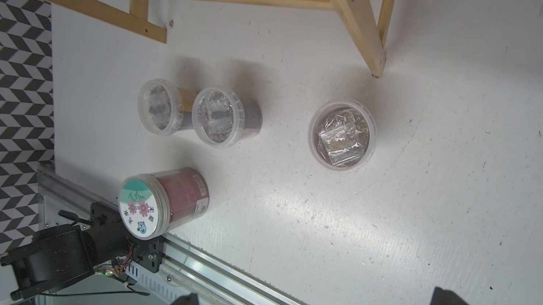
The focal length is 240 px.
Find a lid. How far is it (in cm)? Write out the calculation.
Location: (143, 201)
Opposite edges: (135, 176), (153, 237)
Size in the image = √((153 − 135)² + (237 − 176)²) = 64 px
Actual size ≈ 7.9 cm
Depth = focal length × actual size ÷ size in the image = 240 × 7.9 ÷ 64 = 29.6 cm
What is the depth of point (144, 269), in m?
0.451
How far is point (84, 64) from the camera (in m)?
0.454
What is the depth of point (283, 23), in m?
0.309
